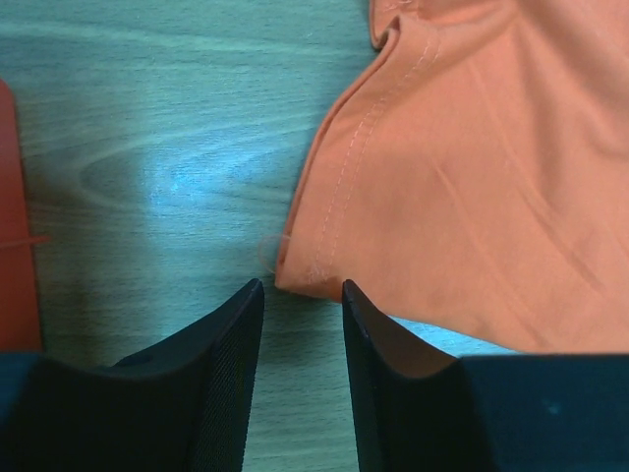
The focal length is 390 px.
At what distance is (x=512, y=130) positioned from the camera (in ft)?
0.52

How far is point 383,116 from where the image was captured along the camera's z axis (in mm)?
153

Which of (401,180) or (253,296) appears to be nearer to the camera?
(253,296)

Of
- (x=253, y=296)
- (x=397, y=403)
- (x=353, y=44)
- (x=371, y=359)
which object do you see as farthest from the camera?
(x=353, y=44)

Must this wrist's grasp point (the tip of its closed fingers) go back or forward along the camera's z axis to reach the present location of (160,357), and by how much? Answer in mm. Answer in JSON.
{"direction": "back", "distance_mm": 71}

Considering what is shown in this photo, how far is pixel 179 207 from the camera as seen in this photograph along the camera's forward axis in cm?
15.2

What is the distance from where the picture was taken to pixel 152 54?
0.477 feet

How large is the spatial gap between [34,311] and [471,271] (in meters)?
0.18

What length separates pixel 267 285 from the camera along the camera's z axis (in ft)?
0.52

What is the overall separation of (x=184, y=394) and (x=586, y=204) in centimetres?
17.6

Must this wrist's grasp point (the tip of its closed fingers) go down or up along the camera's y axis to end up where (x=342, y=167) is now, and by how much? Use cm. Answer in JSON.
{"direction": "up", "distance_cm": 4.8}

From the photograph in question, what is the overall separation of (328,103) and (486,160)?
6.9 cm

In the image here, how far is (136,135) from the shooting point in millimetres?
148

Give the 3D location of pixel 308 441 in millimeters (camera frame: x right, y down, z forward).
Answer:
(-4, 88, 167)

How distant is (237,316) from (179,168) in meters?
0.07

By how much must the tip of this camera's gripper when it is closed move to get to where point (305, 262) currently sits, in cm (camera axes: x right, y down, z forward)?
(0.2, -1.0, 0.8)

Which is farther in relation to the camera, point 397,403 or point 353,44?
point 353,44

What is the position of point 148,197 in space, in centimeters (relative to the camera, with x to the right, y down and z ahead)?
(-6.6, -1.7, 15.1)

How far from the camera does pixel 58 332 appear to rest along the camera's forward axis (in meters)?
0.15

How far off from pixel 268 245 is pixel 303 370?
0.06 m

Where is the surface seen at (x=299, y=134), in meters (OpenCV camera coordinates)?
(-0.007, -0.042, 0.153)

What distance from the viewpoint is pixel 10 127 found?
0.452 ft

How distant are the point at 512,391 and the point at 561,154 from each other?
0.536 ft

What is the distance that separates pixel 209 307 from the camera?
0.16m

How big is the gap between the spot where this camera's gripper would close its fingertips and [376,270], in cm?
3.4

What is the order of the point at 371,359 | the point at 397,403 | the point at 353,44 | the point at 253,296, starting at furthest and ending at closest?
the point at 353,44 → the point at 253,296 → the point at 371,359 → the point at 397,403

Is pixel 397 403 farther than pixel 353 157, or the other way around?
pixel 353 157
